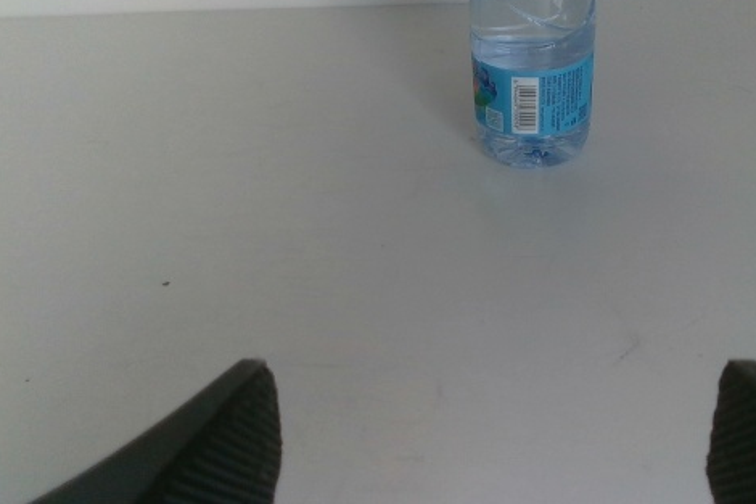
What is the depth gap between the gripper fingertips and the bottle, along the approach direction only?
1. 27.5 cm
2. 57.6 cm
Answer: 1
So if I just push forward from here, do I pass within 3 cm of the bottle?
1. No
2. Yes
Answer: 1
